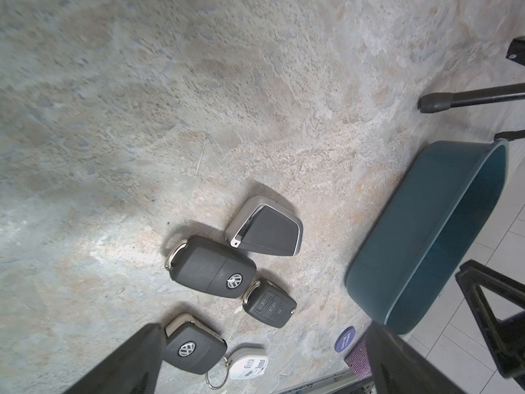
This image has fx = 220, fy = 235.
Ignoring left-right and up-down, how far ahead of the fingers along the gripper's axis is the dark teal storage box at pixel (444, 200)? Round it. Don't use digits.
Answer:
Fourteen centimetres.
distance left right from fingers to the dark teal storage box at pixel (444, 200)? Round it. Don't use digits.
Answer:
Right by eighteen centimetres.
At what distance from the camera does the small white remote at pixel (247, 360) appear? Round it. Don't use digits.
Answer:
Twenty-two centimetres.
How much does the wrist need to advance for the fingertips to be even with the car key at pixel (206, 266)? Round it. Don't use digits.
Answer:
Five centimetres.
Compared with the jaws, is the small white remote at pixel (247, 360) on the left or the right?
Answer:
Left.
how much to nudge the hand left or right for the car key at pixel (206, 266)
Round it. Don't use digits.
Answer:
Left by four centimetres.
